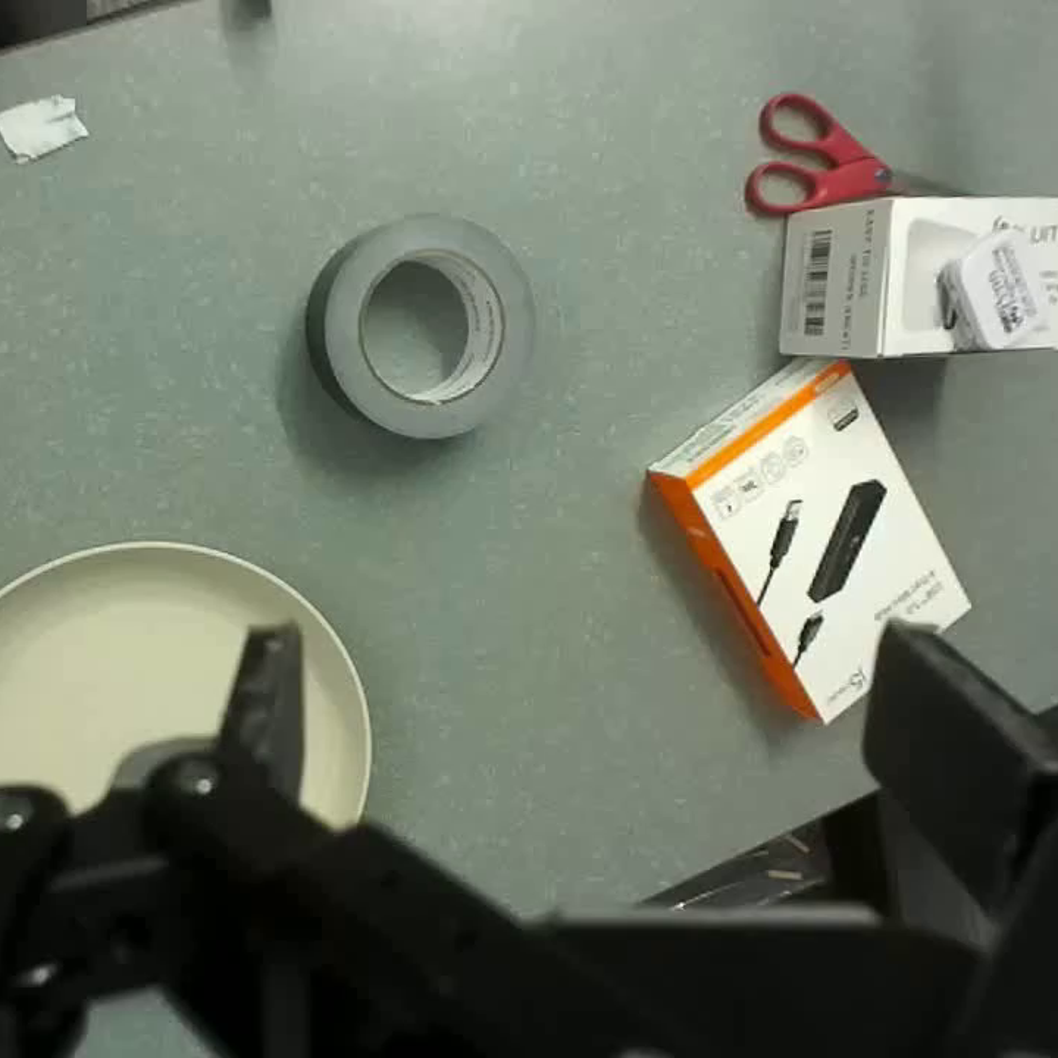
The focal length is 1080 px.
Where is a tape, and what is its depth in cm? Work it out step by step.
Pixel: (444, 244)
Edges: (354, 408), (492, 235)
Size in the image = sqrt((492 - 354)^2 + (408 - 235)^2) = 221 px
Real size ≈ 11.7 cm
Depth = focal length * real size / size in the image = 1080 * 11.7 / 221 = 57.2 cm
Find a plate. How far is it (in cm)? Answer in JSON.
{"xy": [78, 673], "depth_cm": 60.1}
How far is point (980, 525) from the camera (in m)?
0.755
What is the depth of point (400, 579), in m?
0.650
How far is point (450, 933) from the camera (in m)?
0.085
